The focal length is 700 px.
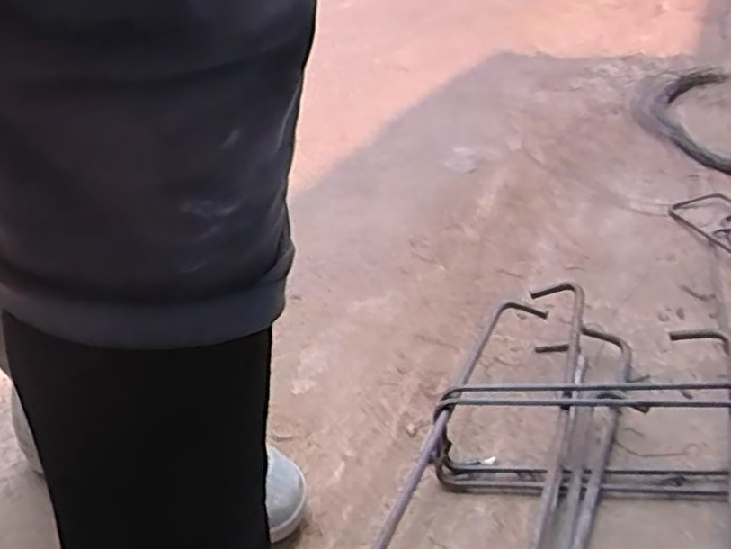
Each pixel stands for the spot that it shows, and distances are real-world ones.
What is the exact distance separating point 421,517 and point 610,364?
0.811 ft

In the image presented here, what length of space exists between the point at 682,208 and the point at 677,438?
1.343 feet

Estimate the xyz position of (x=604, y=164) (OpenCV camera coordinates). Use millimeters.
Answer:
(359, -165, 1058)

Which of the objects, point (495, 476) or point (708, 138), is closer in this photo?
point (495, 476)

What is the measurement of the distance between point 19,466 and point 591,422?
487mm

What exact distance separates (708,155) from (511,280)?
0.408 metres

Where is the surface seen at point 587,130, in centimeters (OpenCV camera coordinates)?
(36.6, -23.8, 116.4)

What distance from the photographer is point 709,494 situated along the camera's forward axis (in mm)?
529

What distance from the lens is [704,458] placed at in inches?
21.99

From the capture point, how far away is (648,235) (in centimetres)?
85.4

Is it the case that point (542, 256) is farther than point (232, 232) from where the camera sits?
Yes

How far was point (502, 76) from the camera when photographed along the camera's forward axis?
4.574 ft

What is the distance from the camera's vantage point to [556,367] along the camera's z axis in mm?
677

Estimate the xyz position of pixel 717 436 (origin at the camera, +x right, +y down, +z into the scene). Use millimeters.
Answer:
(283, 130, 569)

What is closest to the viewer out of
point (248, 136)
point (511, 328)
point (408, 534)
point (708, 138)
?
point (248, 136)

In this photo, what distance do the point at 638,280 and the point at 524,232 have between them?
168 mm

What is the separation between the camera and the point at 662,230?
86.0 centimetres

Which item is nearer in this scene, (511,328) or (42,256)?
(42,256)

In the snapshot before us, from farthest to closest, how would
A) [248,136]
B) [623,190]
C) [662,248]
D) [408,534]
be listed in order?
[623,190] → [662,248] → [408,534] → [248,136]

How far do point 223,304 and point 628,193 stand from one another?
0.852m

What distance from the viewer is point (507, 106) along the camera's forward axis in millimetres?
1257

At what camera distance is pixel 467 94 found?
4.344ft

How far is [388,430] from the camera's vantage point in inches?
24.65
